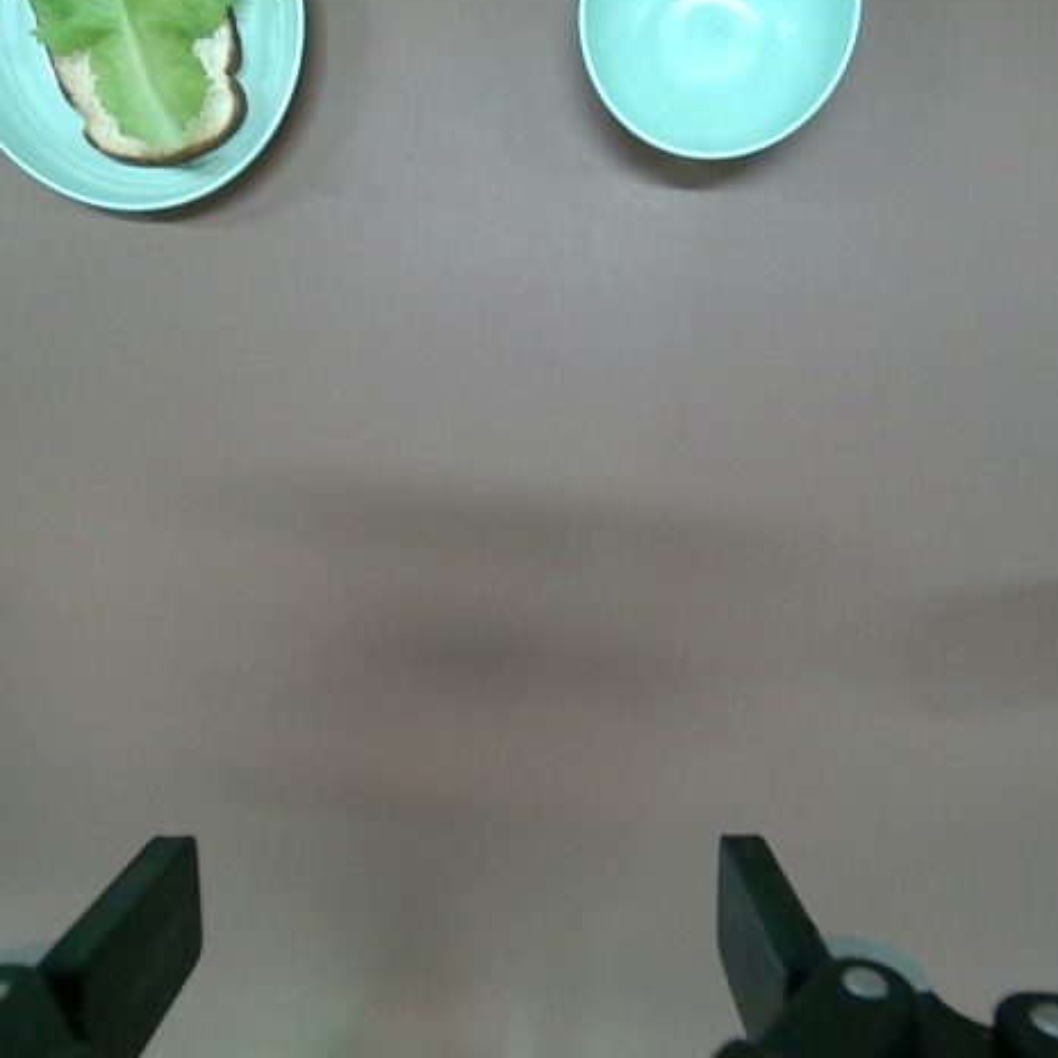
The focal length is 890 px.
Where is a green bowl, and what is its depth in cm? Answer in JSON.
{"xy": [708, 58], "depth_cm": 46.9}
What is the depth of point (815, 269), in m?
0.497
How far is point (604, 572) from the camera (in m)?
0.542
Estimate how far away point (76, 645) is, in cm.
57.3
